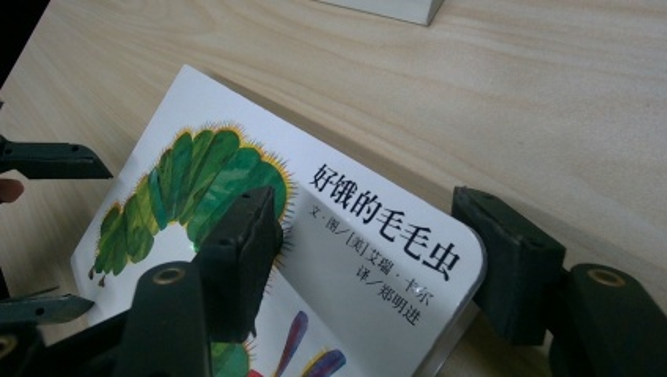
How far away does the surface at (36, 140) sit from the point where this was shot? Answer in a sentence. Relative to the camera, the surface at (36, 140) sits at a depth of 11.6 inches.
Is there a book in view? Yes.
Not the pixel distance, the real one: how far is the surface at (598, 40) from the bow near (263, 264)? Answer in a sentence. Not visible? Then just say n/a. n/a
